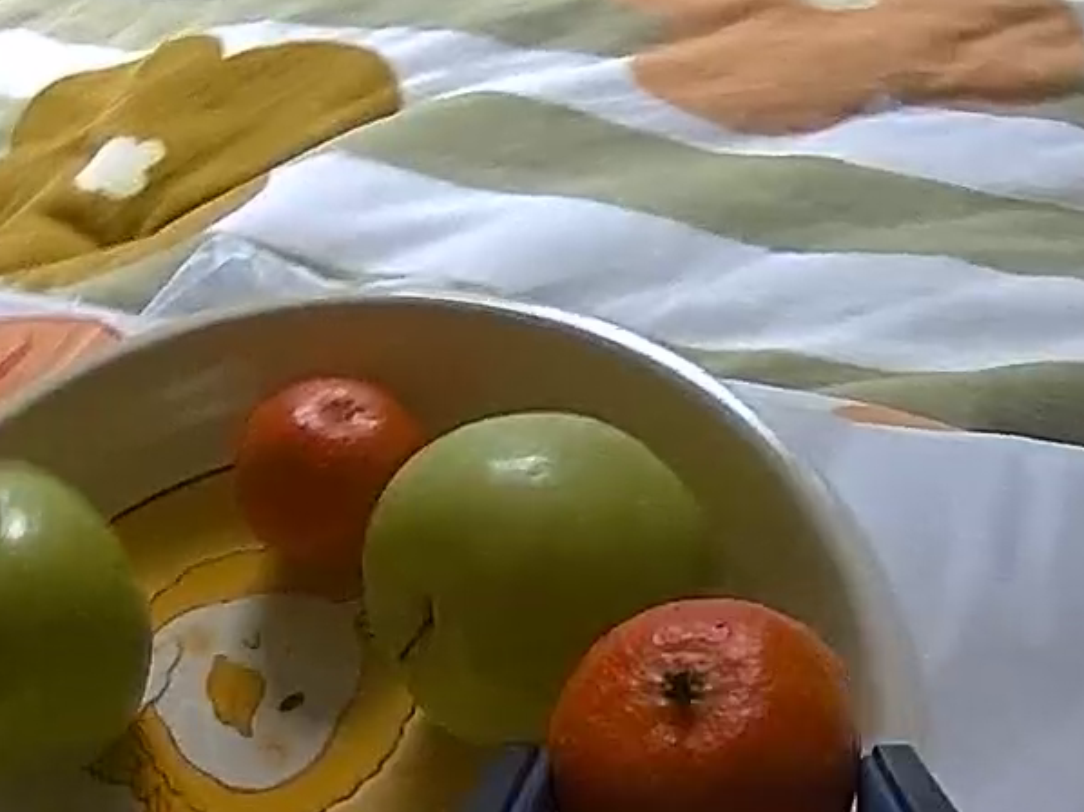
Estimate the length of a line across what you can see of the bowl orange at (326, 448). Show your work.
True size ≈ 3.6 cm
Endpoints: (272, 553), (362, 379)
Apparent size = √((362 - 272)² + (553 - 379)²) = 196 px
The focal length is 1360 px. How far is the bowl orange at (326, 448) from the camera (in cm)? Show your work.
Distance = focal length · true size / apparent size = 1360 · 3.6 / 196 = 25.0 cm
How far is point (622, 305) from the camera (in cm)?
57.9
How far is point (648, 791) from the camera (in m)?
0.129
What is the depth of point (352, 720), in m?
0.227
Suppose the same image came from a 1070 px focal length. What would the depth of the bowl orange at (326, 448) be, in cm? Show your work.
Distance = focal length · true size / apparent size = 1070 · 3.6 / 196 = 19.7 cm
